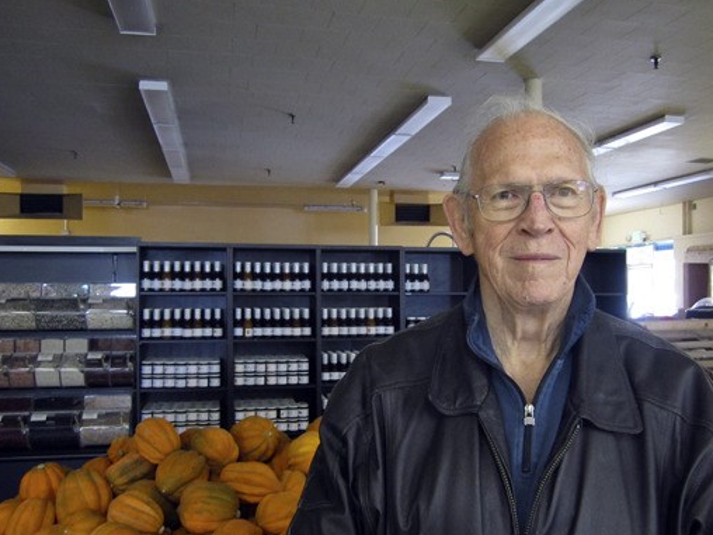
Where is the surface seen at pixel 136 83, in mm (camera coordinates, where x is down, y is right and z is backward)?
(-2007, -2396, -7278)

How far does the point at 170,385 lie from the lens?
546 cm

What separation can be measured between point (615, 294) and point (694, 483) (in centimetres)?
582

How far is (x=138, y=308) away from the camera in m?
4.98

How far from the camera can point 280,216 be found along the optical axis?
15267 millimetres

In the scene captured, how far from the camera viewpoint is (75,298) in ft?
15.8

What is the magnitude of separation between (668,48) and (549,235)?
569 centimetres

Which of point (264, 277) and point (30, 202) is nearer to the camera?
point (264, 277)

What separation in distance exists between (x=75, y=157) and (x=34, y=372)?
7429 mm

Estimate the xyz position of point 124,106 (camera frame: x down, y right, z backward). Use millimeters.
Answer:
(-1977, -2844, -8166)

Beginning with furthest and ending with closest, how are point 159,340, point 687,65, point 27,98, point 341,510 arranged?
point 27,98
point 687,65
point 159,340
point 341,510

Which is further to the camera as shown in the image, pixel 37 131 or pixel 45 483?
pixel 37 131

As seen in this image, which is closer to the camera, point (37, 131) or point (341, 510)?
point (341, 510)

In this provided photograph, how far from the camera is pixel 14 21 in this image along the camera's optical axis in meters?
5.60

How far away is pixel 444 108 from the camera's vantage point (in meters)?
7.94

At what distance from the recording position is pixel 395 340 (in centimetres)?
142

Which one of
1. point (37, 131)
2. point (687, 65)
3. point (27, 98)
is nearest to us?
point (687, 65)

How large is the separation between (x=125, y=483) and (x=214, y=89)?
5861 millimetres

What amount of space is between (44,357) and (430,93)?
4.93m

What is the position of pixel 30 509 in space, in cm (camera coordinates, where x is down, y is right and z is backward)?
(81, -109, -220)

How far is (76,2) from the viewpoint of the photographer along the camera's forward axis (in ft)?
17.1

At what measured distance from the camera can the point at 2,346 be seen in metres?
4.64

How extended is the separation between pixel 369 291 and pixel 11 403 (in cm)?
296
